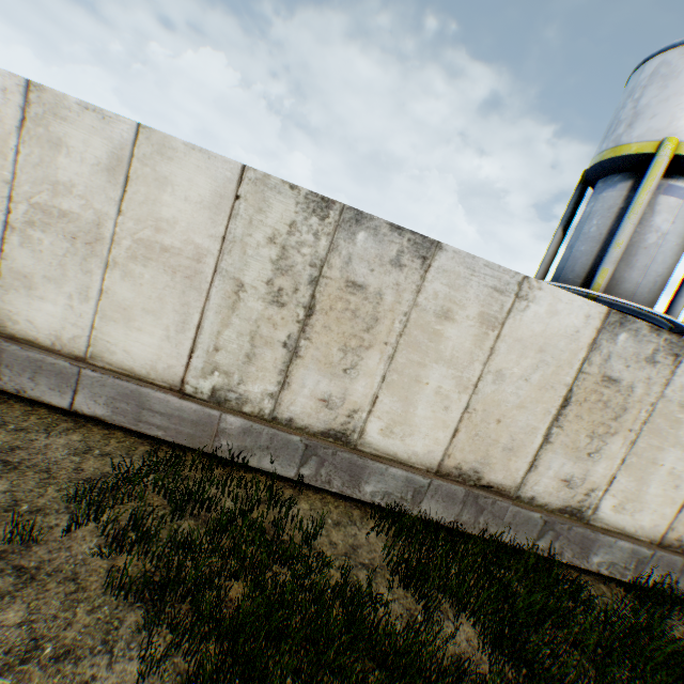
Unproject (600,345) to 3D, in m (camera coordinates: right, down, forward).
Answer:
(3.42, 0.05, 4.54)

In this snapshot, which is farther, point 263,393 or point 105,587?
point 263,393

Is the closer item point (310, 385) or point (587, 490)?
point (310, 385)

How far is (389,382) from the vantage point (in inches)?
179

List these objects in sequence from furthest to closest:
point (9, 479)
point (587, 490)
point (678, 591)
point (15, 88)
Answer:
point (678, 591)
point (587, 490)
point (15, 88)
point (9, 479)

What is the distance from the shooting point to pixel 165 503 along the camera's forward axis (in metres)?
3.79

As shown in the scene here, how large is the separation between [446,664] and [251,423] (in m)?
3.15

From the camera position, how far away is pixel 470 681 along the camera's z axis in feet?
10.2

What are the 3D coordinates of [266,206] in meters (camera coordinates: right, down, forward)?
(-0.90, -1.61, 4.06)

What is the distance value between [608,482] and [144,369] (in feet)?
21.8

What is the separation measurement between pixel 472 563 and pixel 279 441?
2978 millimetres

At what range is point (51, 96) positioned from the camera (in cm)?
377

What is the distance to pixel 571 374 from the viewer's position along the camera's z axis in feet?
15.1

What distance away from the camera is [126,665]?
93.6 inches

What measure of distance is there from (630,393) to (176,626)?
5767mm

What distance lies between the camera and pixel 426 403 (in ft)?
15.2

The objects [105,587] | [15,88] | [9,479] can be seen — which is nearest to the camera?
[105,587]

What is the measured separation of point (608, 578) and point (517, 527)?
2.04 m

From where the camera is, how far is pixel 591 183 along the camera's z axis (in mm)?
12508

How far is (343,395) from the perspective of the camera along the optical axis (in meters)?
4.57

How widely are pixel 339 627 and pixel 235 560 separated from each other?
1.19 m

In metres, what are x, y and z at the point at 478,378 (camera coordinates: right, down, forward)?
(1.82, 0.49, 4.58)

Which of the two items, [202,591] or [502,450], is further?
[502,450]
